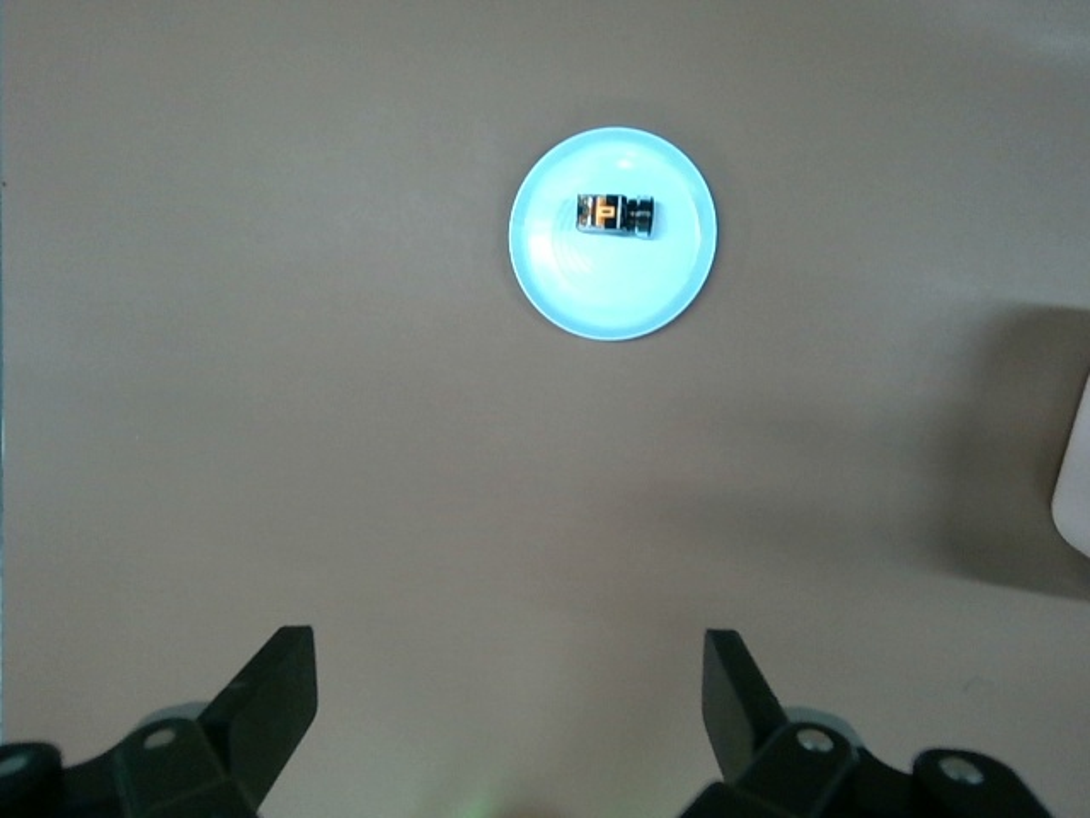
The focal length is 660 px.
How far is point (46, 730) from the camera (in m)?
0.778
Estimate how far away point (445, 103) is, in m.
0.607
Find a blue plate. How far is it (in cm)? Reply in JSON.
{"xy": [607, 288], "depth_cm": 61.1}
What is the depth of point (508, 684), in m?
0.693
